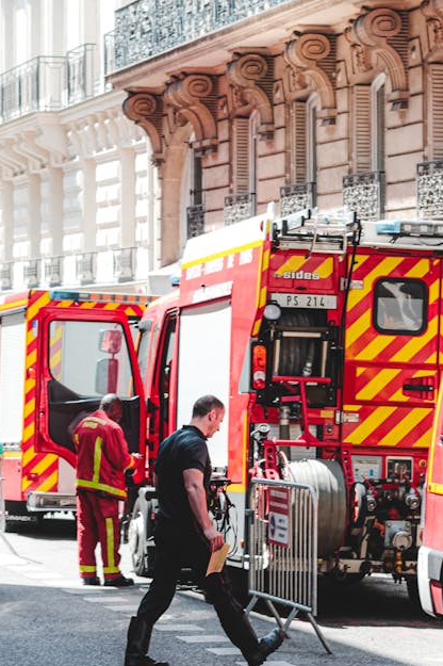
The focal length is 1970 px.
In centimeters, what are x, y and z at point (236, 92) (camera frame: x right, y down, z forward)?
(22, -352, 2911)

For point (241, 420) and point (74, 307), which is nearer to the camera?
point (241, 420)

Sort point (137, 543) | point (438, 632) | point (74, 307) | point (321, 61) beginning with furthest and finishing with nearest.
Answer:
point (321, 61)
point (74, 307)
point (137, 543)
point (438, 632)

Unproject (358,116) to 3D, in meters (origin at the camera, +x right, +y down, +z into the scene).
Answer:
(1.76, -2.77, 25.52)

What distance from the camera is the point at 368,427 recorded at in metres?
14.6

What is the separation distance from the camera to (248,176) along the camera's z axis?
2935 cm

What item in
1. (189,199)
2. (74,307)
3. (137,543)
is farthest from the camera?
(189,199)

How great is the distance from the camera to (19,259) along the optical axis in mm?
41558

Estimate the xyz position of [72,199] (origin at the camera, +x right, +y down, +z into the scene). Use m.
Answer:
(-2.87, -2.57, 38.16)

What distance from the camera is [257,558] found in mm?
13337

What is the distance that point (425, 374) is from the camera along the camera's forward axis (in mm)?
14856

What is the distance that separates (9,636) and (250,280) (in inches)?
129

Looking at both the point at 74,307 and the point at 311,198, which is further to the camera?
the point at 311,198

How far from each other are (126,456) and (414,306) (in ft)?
9.44

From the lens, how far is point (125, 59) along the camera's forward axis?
103ft

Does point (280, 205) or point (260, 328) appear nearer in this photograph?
point (260, 328)

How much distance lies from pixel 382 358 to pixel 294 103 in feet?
43.4

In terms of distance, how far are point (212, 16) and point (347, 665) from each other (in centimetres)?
1772

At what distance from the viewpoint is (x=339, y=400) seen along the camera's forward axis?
572 inches

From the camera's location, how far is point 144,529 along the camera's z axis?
54.6 ft

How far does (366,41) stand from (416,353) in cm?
980

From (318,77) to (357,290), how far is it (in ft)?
38.4

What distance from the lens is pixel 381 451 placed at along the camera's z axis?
47.8 ft
